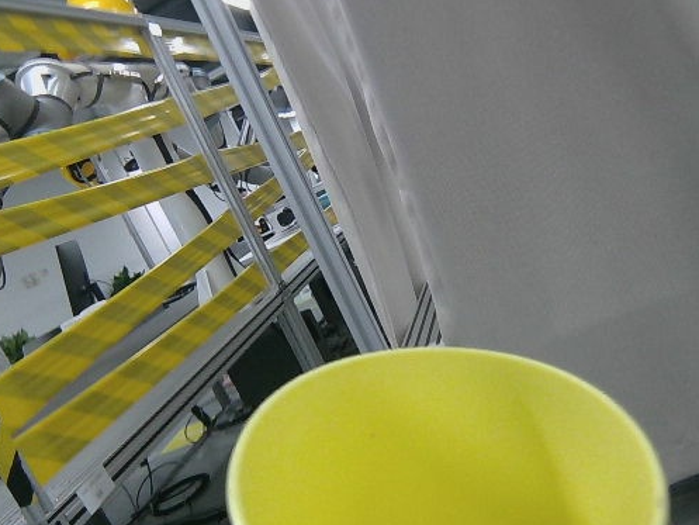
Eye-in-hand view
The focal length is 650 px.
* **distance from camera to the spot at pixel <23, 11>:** 159.8 cm
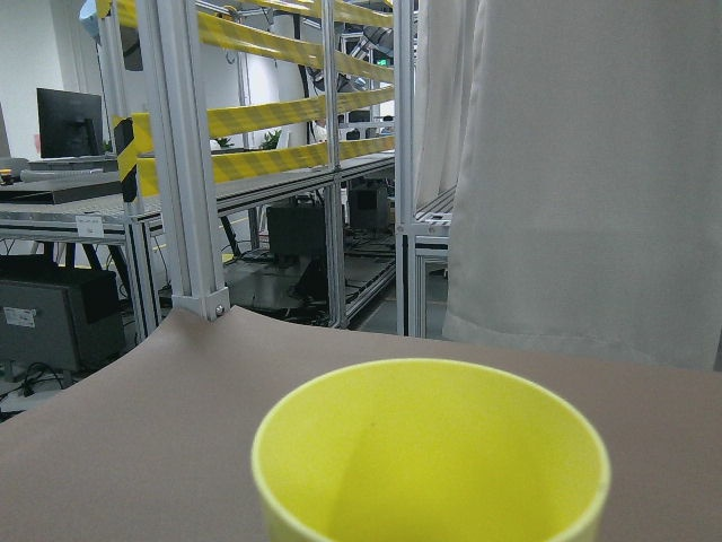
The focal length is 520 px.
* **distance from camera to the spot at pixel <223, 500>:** 24.3 cm
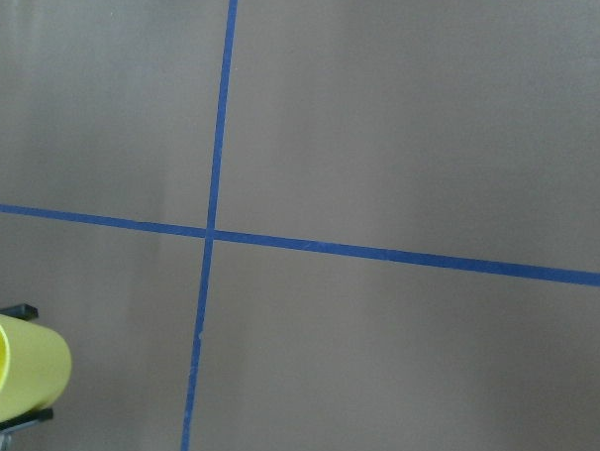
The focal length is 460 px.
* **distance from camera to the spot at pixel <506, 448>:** 35.1 cm
